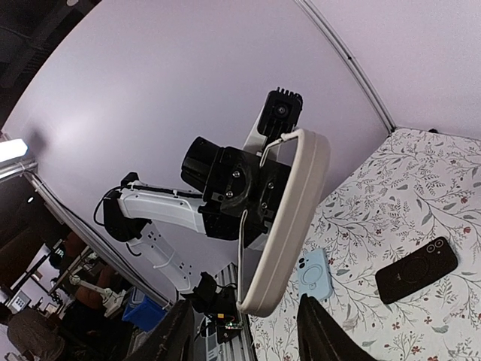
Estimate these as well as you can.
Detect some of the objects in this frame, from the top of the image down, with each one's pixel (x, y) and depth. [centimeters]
1. black phone case: [428, 264], 33.9 cm
2. light blue phone case: [313, 272], 53.9 cm
3. blue plastic bin: [148, 314], 80.8 cm

